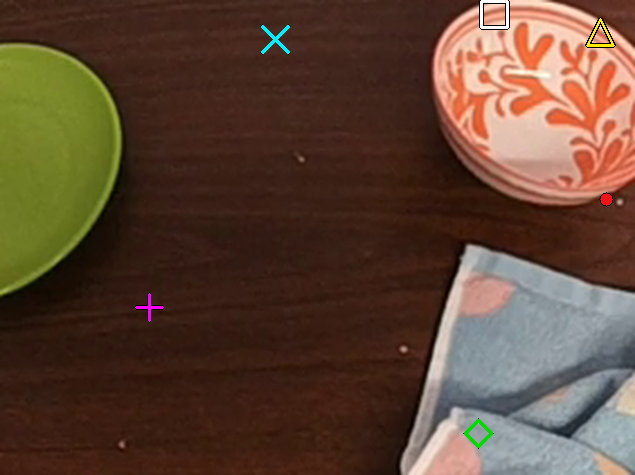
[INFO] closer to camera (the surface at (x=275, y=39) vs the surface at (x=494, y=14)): surface at (x=494, y=14)
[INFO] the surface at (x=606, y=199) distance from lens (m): 0.376
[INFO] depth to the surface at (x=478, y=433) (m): 0.284
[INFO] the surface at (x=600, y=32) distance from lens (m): 0.356
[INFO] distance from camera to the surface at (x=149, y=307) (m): 0.339
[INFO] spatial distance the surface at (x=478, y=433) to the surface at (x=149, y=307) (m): 0.156
